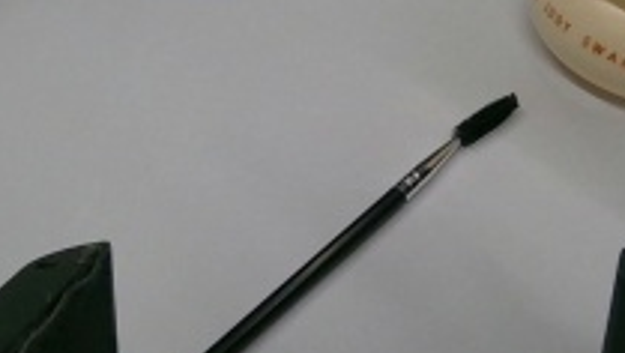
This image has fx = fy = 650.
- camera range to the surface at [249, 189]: 20.3 centimetres
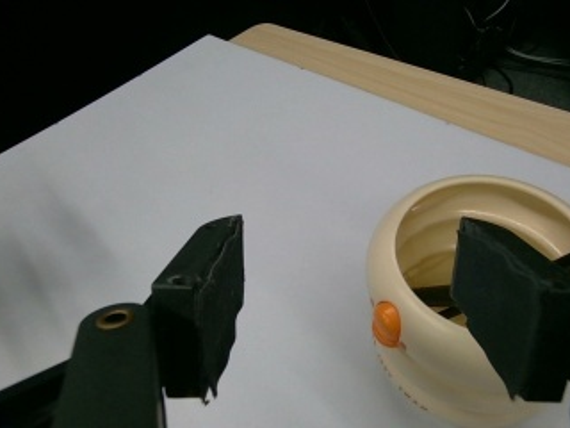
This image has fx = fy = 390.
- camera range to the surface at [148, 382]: 5.4 centimetres
